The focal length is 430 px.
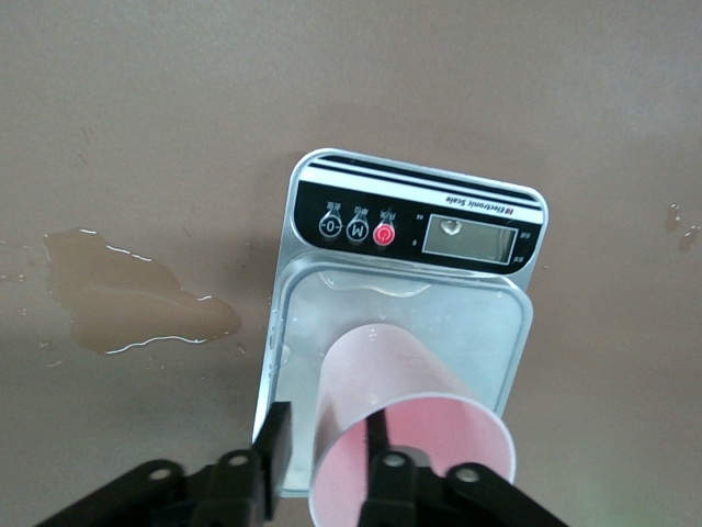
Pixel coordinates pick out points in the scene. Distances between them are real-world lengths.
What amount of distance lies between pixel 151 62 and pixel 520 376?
11.57 inches

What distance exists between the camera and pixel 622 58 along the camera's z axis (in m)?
0.242

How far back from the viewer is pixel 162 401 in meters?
0.257

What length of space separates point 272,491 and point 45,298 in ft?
0.588

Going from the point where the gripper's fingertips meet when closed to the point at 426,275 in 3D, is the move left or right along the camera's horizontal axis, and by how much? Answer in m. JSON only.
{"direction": "right", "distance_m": 0.048}

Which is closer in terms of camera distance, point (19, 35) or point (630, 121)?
point (19, 35)

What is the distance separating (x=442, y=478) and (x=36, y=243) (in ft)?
0.737

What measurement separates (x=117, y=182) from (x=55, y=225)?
0.039 m

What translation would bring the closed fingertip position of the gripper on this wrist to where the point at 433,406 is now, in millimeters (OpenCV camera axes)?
(49, 6, 45)

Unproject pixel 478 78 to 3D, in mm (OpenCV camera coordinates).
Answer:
(68, -104, 232)

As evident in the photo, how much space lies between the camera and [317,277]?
0.216 m

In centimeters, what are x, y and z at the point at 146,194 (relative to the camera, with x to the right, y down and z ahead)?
(-10.8, -3.8, 21.9)

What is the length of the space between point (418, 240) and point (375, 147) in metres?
0.056

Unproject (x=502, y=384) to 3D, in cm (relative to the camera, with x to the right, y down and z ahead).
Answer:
(8.8, 6.9, 25.2)

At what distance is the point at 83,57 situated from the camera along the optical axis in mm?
196

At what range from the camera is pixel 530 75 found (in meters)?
0.236

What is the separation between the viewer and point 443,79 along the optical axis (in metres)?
0.228

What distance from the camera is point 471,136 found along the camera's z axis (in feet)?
0.790

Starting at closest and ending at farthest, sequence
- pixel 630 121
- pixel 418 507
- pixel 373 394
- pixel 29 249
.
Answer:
pixel 418 507 → pixel 373 394 → pixel 29 249 → pixel 630 121

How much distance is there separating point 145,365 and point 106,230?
8.2 centimetres

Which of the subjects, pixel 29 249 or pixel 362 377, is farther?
pixel 29 249

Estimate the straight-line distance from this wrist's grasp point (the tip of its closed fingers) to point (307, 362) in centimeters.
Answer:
6.6

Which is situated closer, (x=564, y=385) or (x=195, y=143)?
(x=195, y=143)

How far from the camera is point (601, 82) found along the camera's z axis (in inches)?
9.63

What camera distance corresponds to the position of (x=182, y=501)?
10.7 cm

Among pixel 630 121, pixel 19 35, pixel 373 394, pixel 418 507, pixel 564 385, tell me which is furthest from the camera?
pixel 564 385

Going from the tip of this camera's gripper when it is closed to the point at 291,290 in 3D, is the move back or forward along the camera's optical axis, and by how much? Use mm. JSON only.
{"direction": "forward", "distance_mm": 52}
